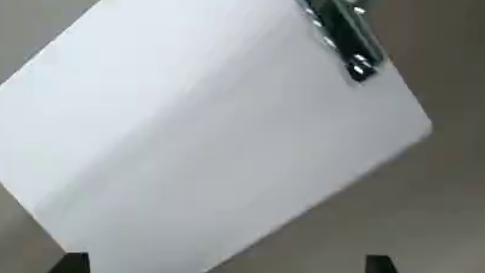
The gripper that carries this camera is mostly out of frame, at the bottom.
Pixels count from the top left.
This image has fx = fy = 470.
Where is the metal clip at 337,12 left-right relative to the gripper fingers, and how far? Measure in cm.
6.3 cm right
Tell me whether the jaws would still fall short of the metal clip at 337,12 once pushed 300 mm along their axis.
no
